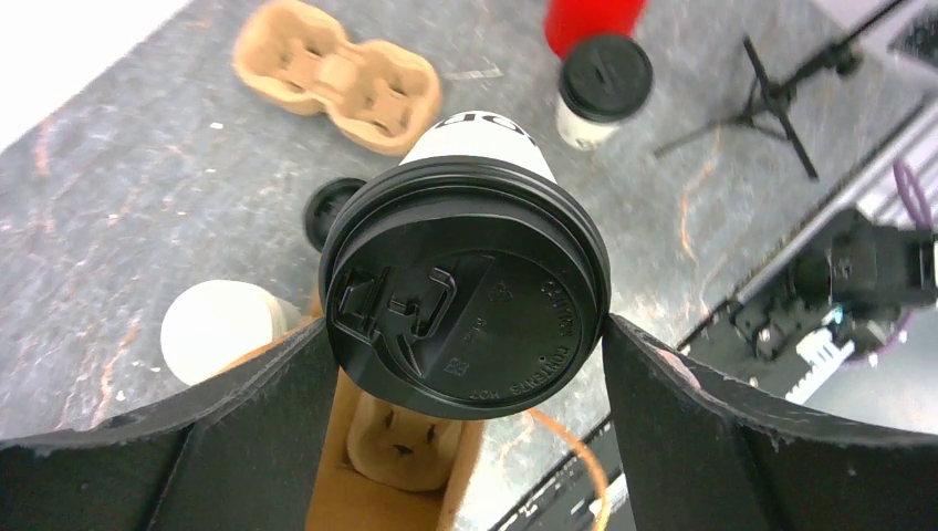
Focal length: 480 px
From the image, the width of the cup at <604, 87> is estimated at 77 millimeters.
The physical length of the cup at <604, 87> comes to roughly 114 millimeters.
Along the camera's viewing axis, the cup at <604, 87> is 445 millimeters out.
